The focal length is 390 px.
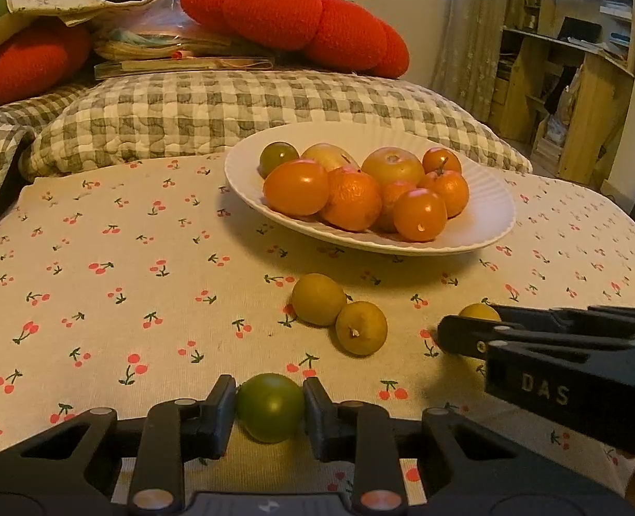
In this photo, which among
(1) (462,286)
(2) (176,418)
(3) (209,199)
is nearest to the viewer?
(2) (176,418)

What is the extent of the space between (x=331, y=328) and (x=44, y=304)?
0.168 meters

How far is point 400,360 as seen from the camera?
18.6cm

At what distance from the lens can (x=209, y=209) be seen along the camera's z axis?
0.284 m

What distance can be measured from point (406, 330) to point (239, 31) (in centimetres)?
43.7

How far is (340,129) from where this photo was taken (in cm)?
34.7

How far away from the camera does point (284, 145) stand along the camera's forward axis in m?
0.263

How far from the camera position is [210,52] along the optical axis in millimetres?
528

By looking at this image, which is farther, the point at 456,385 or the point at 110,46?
the point at 110,46

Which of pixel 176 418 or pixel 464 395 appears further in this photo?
pixel 464 395

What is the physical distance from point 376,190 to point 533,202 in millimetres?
275

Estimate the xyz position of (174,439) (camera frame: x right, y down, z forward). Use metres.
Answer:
(-0.031, 0.040, 0.075)

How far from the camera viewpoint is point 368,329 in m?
0.175

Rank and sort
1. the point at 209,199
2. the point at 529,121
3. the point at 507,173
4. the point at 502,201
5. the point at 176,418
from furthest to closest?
the point at 529,121, the point at 507,173, the point at 209,199, the point at 502,201, the point at 176,418

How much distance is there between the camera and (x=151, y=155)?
1.142 feet

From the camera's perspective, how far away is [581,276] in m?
0.282

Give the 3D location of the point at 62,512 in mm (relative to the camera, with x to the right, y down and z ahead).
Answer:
(-41, 41, 43)

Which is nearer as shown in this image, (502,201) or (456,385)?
(456,385)

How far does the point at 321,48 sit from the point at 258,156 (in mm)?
268

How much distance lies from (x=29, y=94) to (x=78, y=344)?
17.78 inches

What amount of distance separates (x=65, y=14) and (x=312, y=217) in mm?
480

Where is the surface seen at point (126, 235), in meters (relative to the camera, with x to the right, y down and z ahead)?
(-0.133, -0.018, 0.248)

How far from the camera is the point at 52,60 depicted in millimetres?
400
